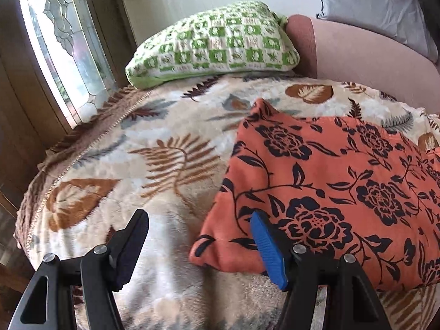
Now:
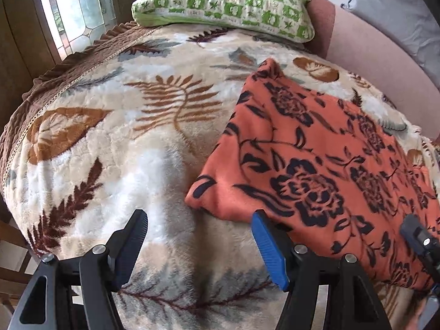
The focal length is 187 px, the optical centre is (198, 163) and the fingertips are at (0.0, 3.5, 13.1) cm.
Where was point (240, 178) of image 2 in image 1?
[237, 232]
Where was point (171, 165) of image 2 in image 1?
[174, 228]
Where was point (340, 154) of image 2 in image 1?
[344, 177]
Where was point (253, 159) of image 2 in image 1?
[249, 211]
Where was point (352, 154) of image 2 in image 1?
[357, 172]
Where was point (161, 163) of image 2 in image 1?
[164, 227]
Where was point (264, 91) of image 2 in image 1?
[256, 136]
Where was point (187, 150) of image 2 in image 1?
[187, 212]
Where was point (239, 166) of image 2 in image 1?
[236, 221]
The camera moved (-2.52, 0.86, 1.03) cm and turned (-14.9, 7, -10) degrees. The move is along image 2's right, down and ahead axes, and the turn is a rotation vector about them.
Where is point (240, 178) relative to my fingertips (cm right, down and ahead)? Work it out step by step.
In image 1: (237, 232)
Lens distortion: small
Without the rotation = (237, 232) rotated by (14.9, -7, 10) degrees = (204, 183)
Shift in x = 204 - 240 = -36 px
Pixels from centre = 204 - 198 = 6 px
Depth = (focal length · move right - pixels from centre · move ahead) / shift = (187 · (-2.52) - 6 · 1.03) / (-36) = (-471.24 - 6.18) / (-36) = -477.42 / (-36) = 13.3 cm
Right of the camera = (x - centre x) · depth / focal length = (240 - 198) · 13.3 / 187 = 3.0 cm
Down from the camera = (y - centre y) · depth / focal length = (178 - 163) · 13.3 / 187 = 1.1 cm
From the fingertips = (right, down, depth) - fingertips = (3.0, 1.1, 13.3) - (0.0, 3.5, 13.1) = (3.0, -2.4, 0.2) cm
Between the fingers? no
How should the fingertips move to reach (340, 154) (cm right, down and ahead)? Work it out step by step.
In image 1: (344, 177)
Lens distortion: too large to triangulate
Depth ≈ 17.3 cm
Right of the camera ≈ 16.8 cm
Down from the camera ≈ -1.1 cm
From the fingertips = (right, down, depth) - fingertips = (16.8, -1.1, 17.3) - (0.0, 3.5, 13.1) = (16.8, -4.6, 4.2) cm
Between the fingers? no
